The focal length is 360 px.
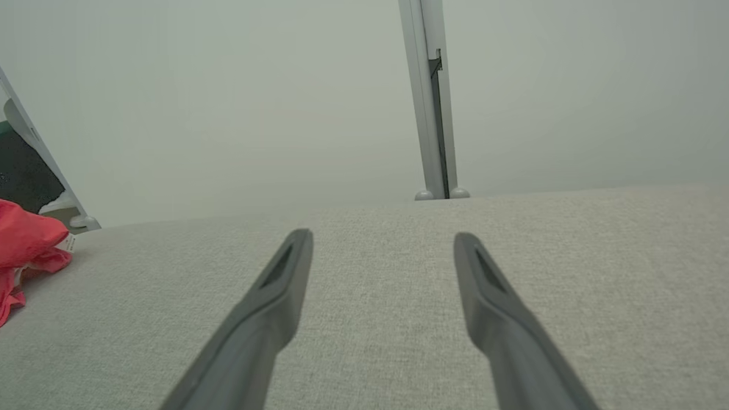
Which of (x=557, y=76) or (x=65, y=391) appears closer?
(x=65, y=391)

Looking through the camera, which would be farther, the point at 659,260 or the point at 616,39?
the point at 616,39

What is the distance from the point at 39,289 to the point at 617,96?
0.84 meters

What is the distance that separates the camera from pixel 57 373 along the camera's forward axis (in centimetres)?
27.4

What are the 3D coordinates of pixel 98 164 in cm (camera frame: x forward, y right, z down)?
(93.6, -67.1, -10.3)

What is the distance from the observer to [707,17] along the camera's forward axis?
471mm

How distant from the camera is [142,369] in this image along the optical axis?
0.26 m

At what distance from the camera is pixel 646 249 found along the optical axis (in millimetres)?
262

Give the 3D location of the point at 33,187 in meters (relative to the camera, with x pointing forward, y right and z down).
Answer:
(1.835, -1.654, -0.086)

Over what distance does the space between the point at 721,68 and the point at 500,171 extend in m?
0.36

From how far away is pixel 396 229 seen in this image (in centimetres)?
36.7

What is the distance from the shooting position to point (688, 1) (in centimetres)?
47.0

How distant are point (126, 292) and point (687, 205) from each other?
1.791ft

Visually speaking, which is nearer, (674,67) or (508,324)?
(508,324)

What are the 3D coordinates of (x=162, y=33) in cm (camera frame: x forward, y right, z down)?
(71.9, -38.8, -33.1)

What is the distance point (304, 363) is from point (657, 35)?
650mm

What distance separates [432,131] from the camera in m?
0.67

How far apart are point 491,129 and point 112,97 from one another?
814 millimetres

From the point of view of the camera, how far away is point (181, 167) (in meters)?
0.87

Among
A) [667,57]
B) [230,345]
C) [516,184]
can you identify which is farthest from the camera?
[516,184]

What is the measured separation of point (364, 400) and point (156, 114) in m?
0.82

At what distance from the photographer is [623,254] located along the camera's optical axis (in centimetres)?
26.3

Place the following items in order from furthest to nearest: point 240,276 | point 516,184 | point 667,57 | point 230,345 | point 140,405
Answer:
1. point 516,184
2. point 667,57
3. point 240,276
4. point 140,405
5. point 230,345
